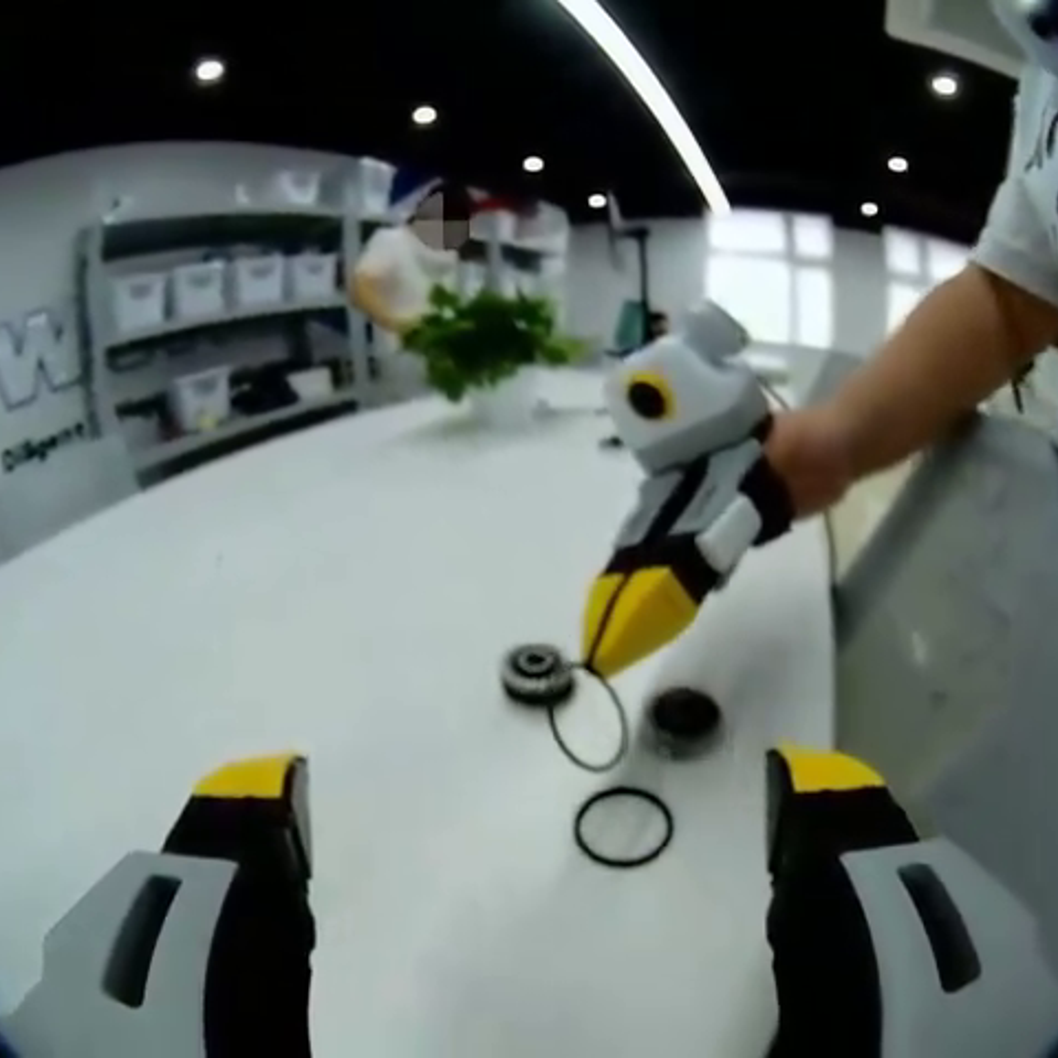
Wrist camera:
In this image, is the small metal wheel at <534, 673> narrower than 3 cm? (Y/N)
N
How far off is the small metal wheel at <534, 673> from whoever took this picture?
25.6 cm
